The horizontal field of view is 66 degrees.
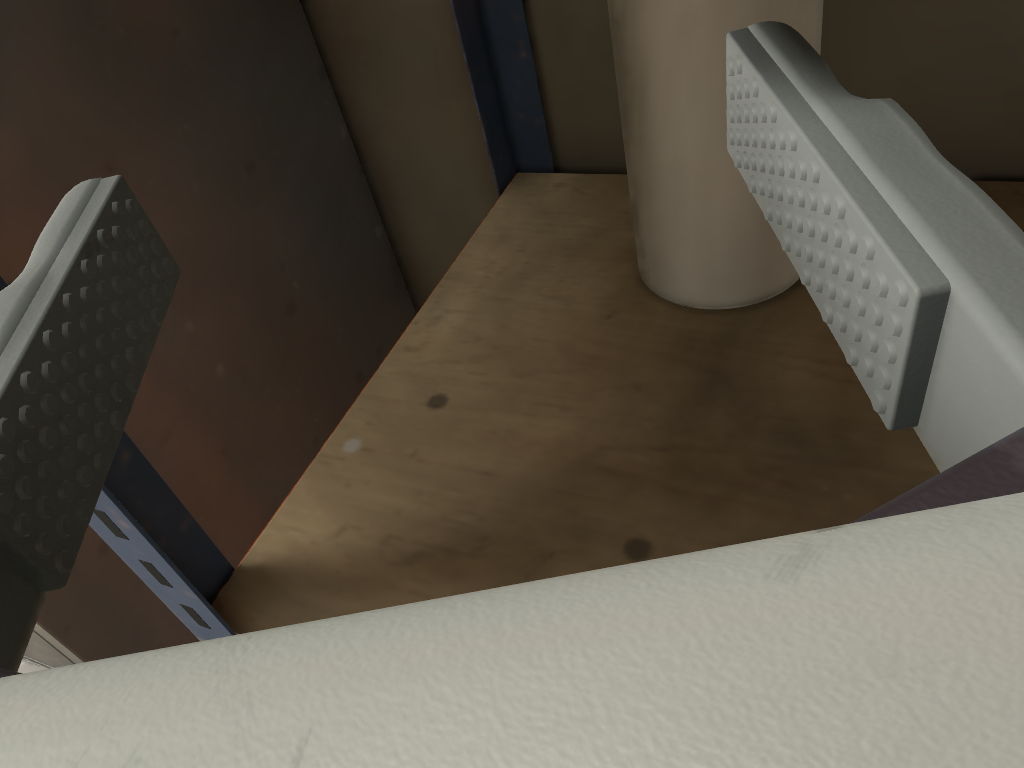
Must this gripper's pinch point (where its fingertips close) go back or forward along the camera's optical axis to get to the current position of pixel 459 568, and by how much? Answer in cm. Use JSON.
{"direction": "forward", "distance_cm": 25.5}

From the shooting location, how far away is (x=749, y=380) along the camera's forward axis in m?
0.446

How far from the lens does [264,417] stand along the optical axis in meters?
0.670

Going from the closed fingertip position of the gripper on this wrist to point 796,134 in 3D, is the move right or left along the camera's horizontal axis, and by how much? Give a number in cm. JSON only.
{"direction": "right", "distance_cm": 5.2}

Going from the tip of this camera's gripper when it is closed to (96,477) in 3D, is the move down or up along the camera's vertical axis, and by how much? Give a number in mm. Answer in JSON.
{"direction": "down", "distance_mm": 53}

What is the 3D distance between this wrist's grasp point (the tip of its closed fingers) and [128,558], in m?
0.295

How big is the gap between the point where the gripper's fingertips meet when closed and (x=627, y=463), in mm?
303

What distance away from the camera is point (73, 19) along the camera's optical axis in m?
0.475

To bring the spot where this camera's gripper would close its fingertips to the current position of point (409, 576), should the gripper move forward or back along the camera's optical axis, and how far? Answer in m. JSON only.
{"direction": "forward", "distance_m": 0.258}

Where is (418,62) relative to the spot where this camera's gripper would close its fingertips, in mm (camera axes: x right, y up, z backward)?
(-62, 224, -507)

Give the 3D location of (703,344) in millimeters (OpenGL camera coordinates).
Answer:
(116, 24, -475)

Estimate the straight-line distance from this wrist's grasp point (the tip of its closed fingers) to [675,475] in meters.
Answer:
0.300

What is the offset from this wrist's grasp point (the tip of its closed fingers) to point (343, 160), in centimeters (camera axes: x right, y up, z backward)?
(-14.0, 16.5, -58.2)

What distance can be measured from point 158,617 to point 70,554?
554 millimetres

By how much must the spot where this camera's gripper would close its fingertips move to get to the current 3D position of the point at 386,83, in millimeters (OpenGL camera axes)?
(-93, 217, -533)

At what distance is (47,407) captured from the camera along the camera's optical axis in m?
0.105

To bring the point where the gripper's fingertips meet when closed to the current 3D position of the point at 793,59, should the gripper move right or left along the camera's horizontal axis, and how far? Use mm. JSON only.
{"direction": "right", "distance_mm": 56}

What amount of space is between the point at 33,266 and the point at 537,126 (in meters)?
0.564

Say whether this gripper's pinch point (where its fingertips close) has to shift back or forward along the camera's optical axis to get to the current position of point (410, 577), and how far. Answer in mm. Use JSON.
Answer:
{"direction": "forward", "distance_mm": 258}

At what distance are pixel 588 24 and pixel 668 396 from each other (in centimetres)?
29.5
